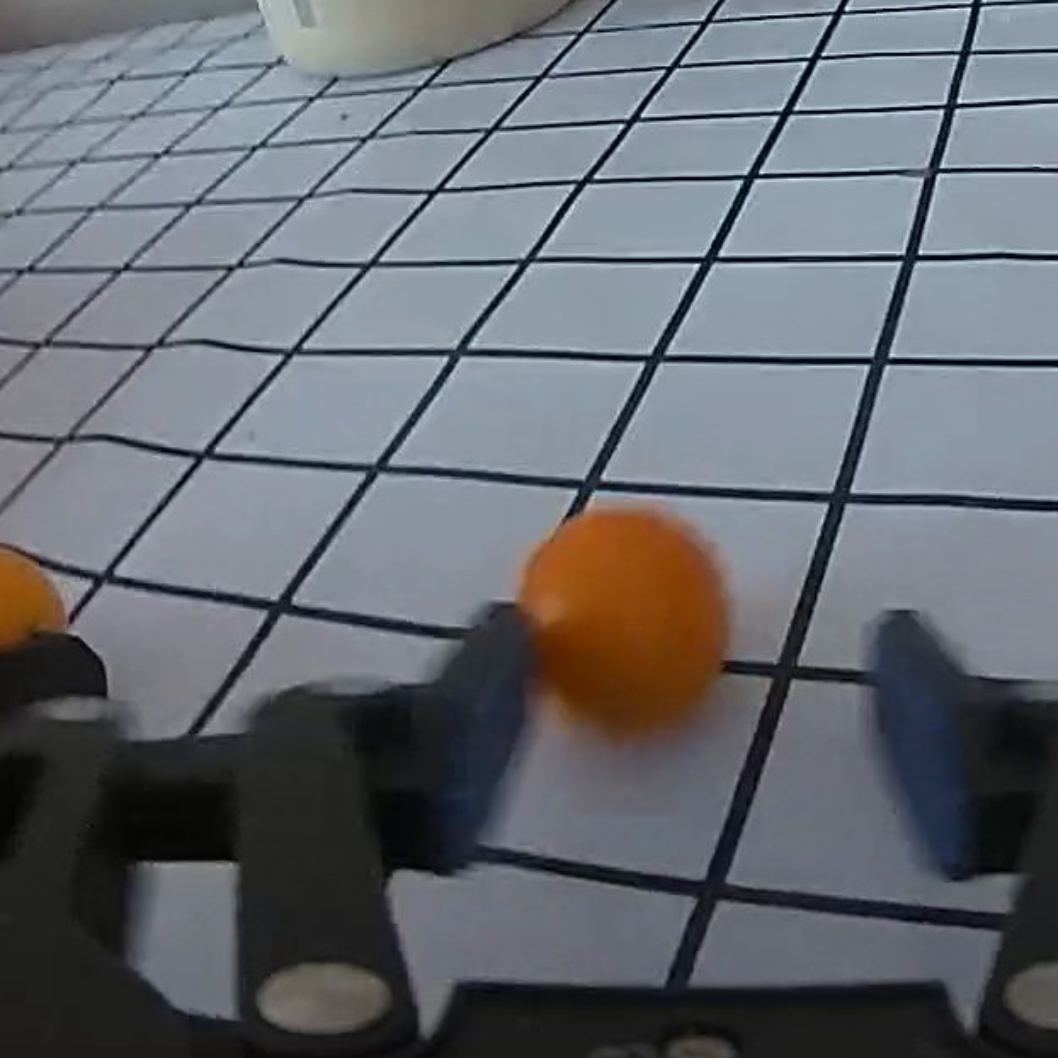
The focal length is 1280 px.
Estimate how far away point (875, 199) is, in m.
0.304
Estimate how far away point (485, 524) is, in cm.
22.8
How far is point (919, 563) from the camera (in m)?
0.201
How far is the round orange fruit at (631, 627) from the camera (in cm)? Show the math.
True size ≈ 2.7 cm
Edges: (593, 509), (663, 726)
Size in pixels = sqrt((663 - 593)^2 + (726 - 509)^2) = 228 px
Depth = focal length * true size / size in pixels = 1280 * 2.7 / 228 = 15.2 cm
